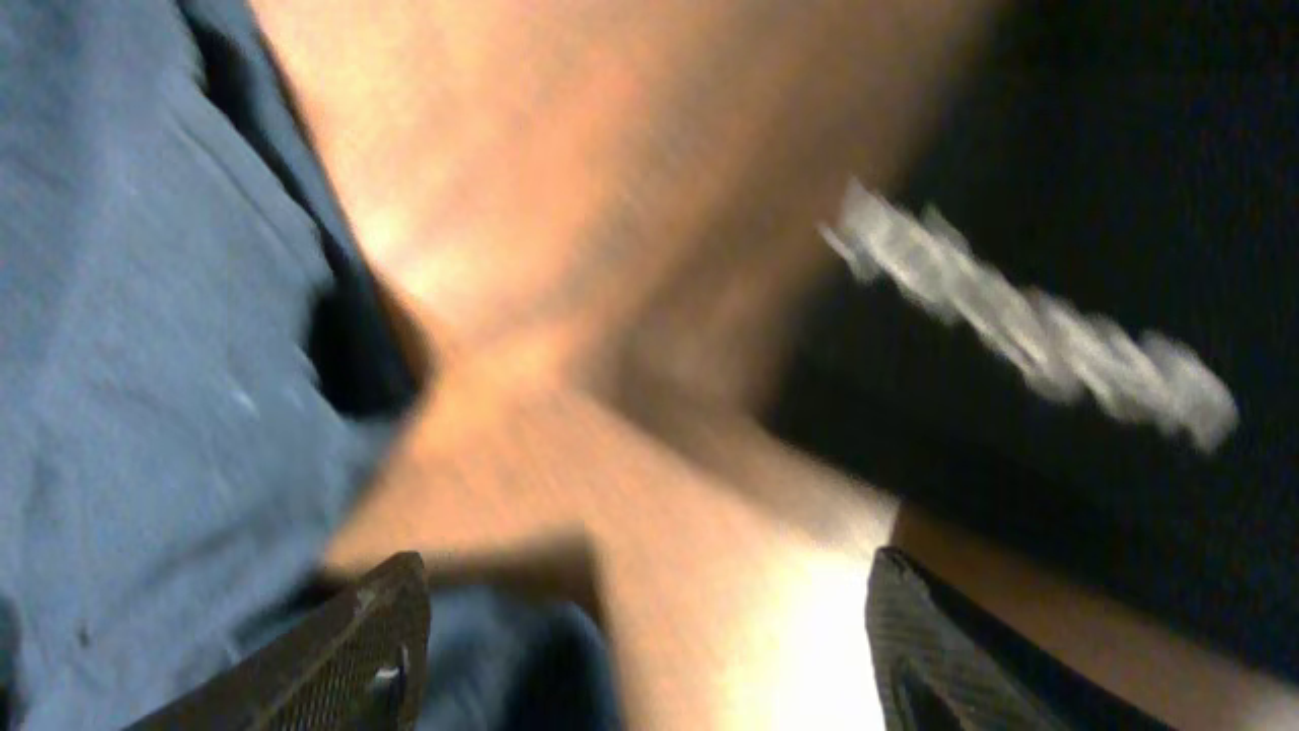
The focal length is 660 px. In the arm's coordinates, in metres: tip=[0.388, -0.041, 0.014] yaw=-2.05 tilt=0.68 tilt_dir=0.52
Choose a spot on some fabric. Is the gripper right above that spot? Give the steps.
Fabric: at (210, 388)
Going straight down, the gripper lands at: (721, 553)
Error right in the picture ≈ -0.177 m
Error up in the picture ≈ 0.017 m
Picture right, in the arm's axes = (cos(yaw), sin(yaw)) = (cos(-2.05), sin(-2.05)) = (-0.461, -0.887)
Picture up, in the arm's axes = (-sin(yaw), cos(yaw)) = (0.887, -0.461)
Move = error right · picture right + error up · picture up = -0.177 · (-0.461, -0.887) + 0.017 · (0.887, -0.461) = (0.097, 0.149) m
Target = tip + move = (0.388, -0.041) + (0.097, 0.149) = (0.485, 0.108) m
Distance to move = √(0.097² + 0.149²) = 0.178 m
Lined up (within 0.02 m)? 0.178 ≥ 0.02, so no
